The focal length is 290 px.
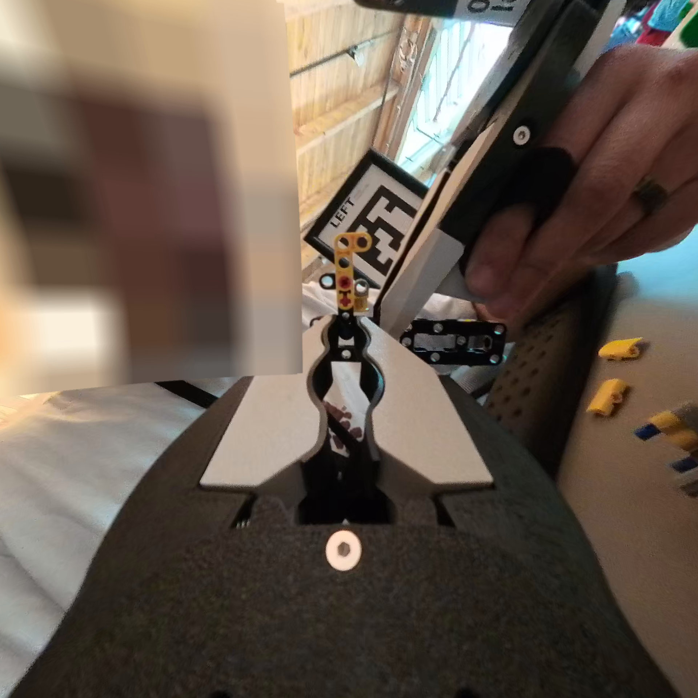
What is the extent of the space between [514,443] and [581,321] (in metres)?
0.238

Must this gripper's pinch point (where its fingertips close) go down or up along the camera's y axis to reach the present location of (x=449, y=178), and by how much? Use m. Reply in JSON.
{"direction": "up", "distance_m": 0.063}

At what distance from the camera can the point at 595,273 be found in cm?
27.8

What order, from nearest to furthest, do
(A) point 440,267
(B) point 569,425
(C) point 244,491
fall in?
(C) point 244,491
(A) point 440,267
(B) point 569,425

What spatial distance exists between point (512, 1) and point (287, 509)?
21.4 cm

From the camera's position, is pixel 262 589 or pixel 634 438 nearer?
pixel 262 589

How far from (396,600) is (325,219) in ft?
2.284

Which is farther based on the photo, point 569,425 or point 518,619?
point 569,425

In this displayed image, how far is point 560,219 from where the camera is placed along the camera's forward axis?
0.111 metres

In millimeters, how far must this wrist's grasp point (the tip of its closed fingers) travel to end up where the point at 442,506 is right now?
106

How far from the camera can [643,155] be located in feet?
0.334

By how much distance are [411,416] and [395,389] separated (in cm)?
1.2

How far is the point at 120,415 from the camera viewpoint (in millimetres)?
309

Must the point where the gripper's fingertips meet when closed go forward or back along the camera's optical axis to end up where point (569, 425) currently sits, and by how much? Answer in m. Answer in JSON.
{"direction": "forward", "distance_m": 0.047}

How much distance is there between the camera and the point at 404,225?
63.2 centimetres

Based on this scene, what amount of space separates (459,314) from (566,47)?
312mm

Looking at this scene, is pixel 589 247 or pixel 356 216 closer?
pixel 589 247

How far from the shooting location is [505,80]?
10.7 centimetres

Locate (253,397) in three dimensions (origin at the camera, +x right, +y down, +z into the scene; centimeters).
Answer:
(-2.8, 1.4, 8.7)

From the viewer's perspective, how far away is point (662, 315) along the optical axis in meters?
0.196

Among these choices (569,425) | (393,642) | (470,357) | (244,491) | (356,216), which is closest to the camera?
(393,642)

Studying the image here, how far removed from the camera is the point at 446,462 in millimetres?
68

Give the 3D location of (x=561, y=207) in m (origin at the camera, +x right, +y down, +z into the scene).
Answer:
(0.080, -0.053, 0.110)

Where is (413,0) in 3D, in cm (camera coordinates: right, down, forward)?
(2.9, -15.7, 13.2)

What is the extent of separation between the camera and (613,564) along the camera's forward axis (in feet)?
0.411

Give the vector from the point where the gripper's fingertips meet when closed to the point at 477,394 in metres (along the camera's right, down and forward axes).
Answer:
(0.205, 0.087, 0.312)

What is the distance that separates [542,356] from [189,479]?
27.9cm
